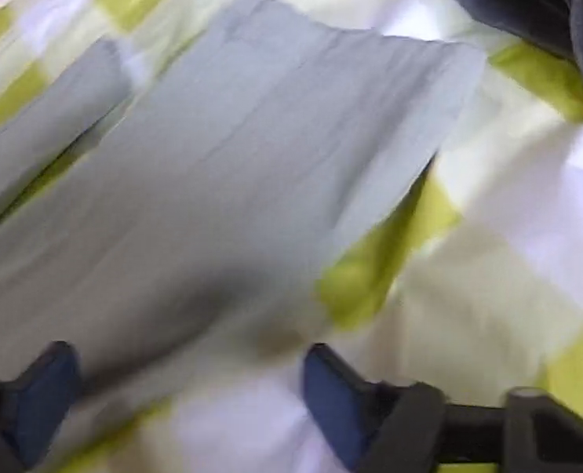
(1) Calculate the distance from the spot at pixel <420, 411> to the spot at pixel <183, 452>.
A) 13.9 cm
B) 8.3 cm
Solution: B
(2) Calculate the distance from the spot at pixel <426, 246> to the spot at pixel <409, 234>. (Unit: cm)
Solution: 0.7 cm
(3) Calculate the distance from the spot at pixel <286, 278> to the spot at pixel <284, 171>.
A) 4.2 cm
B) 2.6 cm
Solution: A
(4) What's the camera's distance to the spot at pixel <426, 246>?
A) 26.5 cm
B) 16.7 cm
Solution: B
